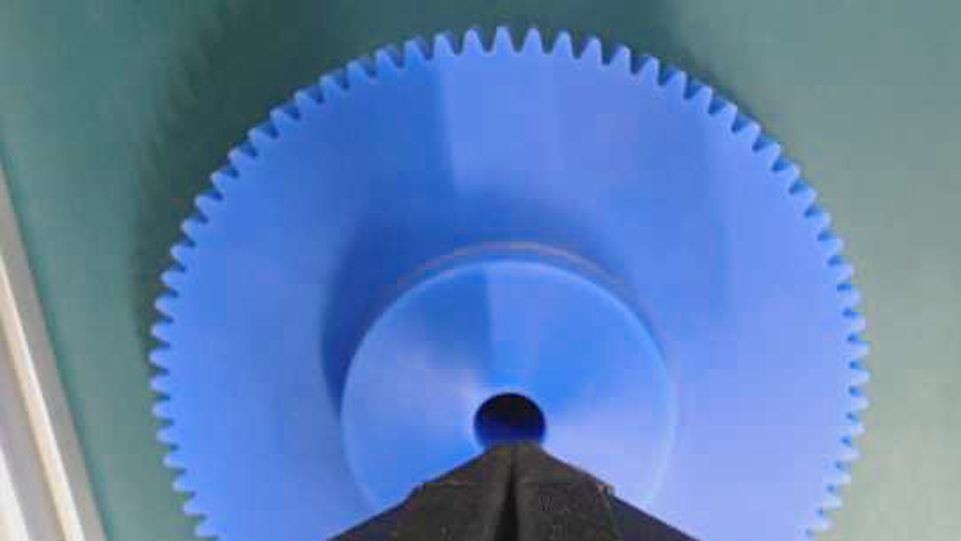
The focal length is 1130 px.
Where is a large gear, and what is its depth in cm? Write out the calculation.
Location: (470, 220)
Endpoints: (158, 302), (853, 302)
Span in the image = 853 − 158 = 695 px
Actual span ≈ 12.5 cm
Distance from the camera = focal length × actual span ÷ span in the image = 1130 × 12.5 ÷ 695 = 20.3 cm
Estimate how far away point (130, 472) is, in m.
0.227
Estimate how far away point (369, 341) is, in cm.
19.4
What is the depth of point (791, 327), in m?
0.204
